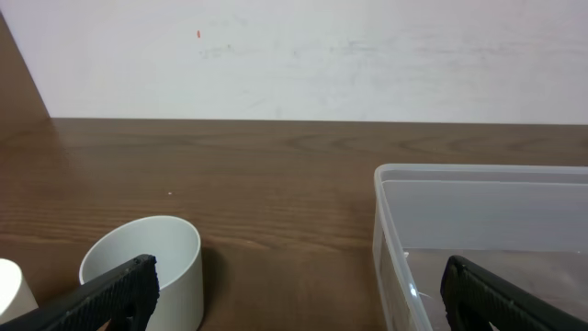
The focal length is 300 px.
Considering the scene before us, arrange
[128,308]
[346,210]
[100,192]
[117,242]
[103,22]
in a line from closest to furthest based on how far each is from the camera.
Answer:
[128,308]
[117,242]
[346,210]
[100,192]
[103,22]

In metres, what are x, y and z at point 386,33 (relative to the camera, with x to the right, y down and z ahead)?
(0.154, -0.228, 0.507)

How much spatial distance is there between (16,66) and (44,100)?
0.072 metres

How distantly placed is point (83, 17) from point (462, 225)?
673 mm

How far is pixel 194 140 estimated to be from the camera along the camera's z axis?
54.2 cm

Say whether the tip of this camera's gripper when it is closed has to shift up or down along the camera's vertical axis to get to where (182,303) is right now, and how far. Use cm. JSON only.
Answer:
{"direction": "down", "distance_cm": 6.4}

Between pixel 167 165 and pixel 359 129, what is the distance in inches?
13.80

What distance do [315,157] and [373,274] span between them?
231 millimetres

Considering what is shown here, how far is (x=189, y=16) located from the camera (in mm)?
509

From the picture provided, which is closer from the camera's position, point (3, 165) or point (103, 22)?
point (3, 165)

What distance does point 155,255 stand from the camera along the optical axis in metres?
0.253

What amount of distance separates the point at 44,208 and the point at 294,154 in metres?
0.350

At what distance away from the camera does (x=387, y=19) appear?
49.6cm

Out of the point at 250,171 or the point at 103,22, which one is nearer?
the point at 250,171

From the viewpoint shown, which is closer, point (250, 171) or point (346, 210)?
point (346, 210)

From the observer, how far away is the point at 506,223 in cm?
30.6

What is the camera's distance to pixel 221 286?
11.12 inches

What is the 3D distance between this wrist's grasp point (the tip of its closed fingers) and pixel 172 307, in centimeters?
15.3

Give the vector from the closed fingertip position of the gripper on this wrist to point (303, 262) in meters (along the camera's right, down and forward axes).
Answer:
(0.009, 0.064, 0.212)

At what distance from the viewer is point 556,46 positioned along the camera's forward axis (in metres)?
0.509

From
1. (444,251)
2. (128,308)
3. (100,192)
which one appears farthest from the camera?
(100,192)

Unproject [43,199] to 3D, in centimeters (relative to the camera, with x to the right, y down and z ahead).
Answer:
(-33.6, 4.4, 39.3)

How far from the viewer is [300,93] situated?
1.864 ft

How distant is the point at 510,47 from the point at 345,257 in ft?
1.585

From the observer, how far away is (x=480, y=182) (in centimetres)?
28.3

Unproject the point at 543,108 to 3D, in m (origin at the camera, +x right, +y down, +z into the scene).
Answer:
(0.475, -0.114, 0.567)

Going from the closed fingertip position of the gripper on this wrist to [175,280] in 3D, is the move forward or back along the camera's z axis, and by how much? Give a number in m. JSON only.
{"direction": "forward", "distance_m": 0.102}
